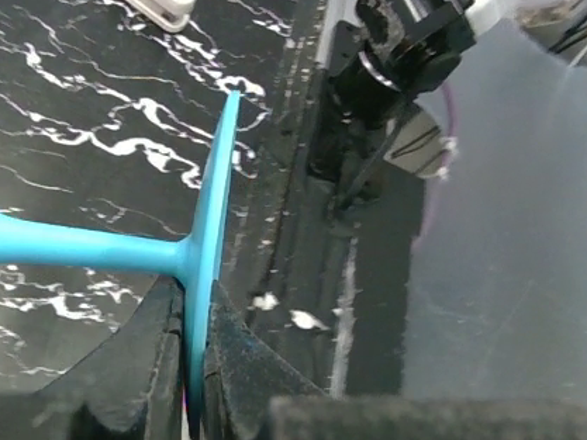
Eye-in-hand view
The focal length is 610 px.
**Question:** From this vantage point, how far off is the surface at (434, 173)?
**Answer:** 59.7 centimeters

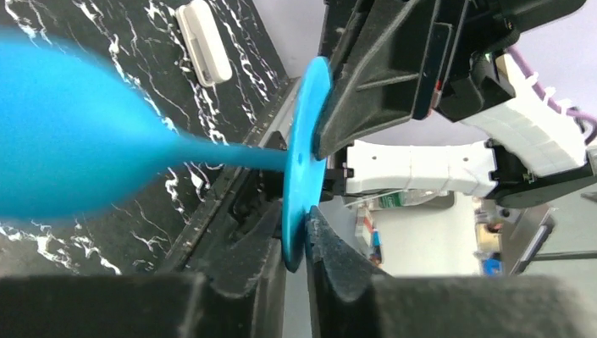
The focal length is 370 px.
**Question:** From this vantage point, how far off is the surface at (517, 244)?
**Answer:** 78.7 centimeters

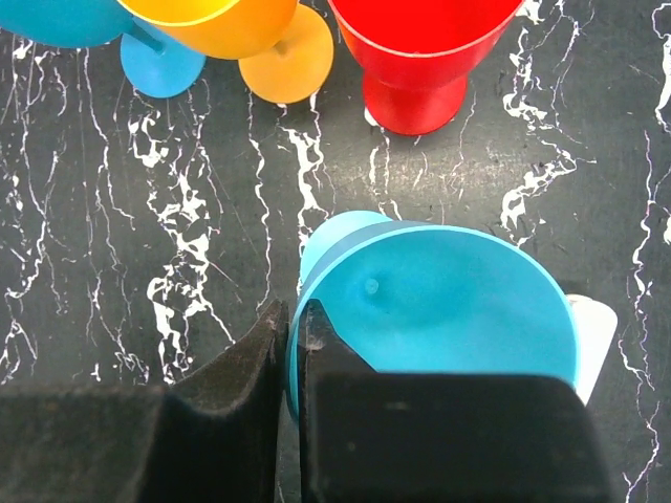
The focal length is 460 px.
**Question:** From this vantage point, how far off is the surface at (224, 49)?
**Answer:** 22.4 centimeters

